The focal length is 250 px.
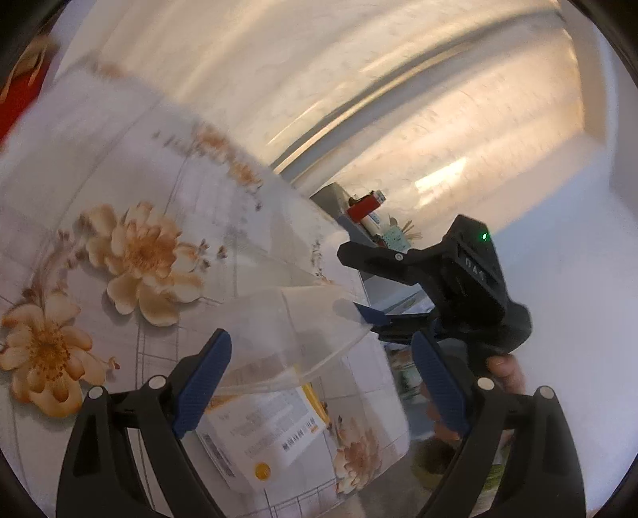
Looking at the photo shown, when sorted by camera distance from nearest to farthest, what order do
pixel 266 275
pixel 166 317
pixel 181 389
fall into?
pixel 181 389
pixel 166 317
pixel 266 275

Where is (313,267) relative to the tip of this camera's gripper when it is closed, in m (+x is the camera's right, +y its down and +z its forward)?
(-0.010, -0.033, 0.299)

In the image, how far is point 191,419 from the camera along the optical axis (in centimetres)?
6.5

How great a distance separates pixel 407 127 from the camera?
0.97 m

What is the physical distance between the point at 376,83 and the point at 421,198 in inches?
32.31

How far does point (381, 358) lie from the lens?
47.2 centimetres

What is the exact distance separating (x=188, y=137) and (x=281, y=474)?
46.0 cm

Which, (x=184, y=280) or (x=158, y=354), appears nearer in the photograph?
(x=158, y=354)

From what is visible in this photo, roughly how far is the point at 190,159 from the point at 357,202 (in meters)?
0.92

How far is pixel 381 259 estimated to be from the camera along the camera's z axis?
6.18 inches

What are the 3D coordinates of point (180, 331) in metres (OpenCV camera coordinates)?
(-0.118, 0.055, 0.180)

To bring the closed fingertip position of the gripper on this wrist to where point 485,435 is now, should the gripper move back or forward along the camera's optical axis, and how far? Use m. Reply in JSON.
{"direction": "back", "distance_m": 0.086}

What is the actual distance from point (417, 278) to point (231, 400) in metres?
0.18

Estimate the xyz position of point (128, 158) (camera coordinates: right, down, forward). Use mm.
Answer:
(-221, -126, 199)

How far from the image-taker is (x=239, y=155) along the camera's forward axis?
411 mm

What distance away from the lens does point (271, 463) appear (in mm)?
169

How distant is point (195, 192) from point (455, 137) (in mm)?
1317

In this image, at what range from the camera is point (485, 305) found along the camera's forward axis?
0.472 feet

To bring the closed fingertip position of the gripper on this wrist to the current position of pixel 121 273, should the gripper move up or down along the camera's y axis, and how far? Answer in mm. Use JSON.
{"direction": "up", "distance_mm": 29}

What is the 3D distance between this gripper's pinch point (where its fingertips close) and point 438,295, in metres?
0.08

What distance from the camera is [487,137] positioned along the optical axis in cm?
102.9

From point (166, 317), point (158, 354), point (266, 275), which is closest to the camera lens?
point (158, 354)

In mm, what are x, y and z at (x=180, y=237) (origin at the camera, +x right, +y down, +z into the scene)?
(-146, -31, 228)

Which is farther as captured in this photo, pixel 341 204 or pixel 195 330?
pixel 341 204

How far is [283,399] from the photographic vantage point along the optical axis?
22.6 cm

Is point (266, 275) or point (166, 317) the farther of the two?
point (266, 275)

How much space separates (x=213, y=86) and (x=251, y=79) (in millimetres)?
146
